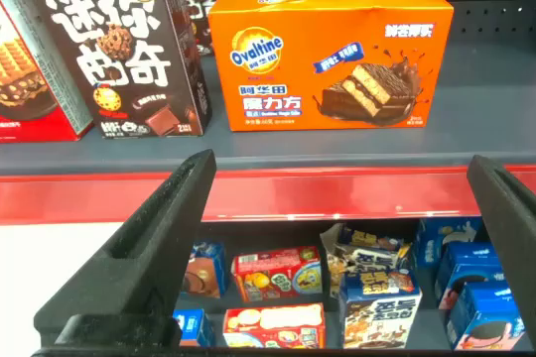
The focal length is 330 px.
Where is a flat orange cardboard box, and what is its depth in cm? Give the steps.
Location: (331, 64)
Opposite edges: (217, 65), (440, 65)
Size in pixels = 440 - 217 = 223 px
Physical size: about 17.3 cm
Distance = focal length * physical size / size in pixels = 330 * 17.3 / 223 = 25.6 cm
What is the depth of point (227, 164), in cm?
25.7
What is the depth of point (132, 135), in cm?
27.6
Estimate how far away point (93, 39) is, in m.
0.230
